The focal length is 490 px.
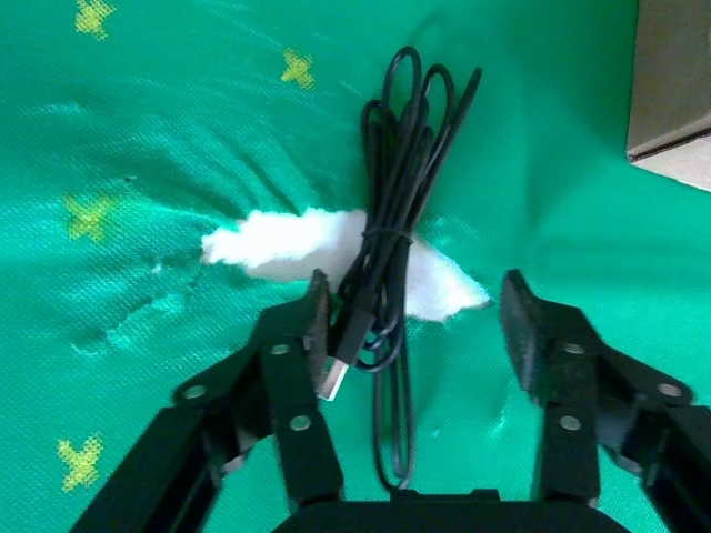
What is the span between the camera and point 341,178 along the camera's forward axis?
18.5cm

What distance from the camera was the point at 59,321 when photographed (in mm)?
160

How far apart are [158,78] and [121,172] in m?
0.04

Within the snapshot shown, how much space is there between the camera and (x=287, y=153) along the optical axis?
18.1 centimetres

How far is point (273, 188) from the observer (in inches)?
7.04

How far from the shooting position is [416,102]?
18.6cm

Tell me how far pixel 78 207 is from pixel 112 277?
0.081 feet

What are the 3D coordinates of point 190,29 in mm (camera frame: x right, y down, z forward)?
(-59, -86, 179)

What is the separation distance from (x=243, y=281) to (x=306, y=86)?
0.08 metres

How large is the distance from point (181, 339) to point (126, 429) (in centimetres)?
3.3

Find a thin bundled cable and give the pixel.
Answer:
[396, 212]

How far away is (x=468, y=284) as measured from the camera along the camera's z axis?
0.20 metres

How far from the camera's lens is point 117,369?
164mm

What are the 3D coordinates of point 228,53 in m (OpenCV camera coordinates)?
(-0.046, -0.078, 0.180)

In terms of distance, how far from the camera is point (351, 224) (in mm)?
186
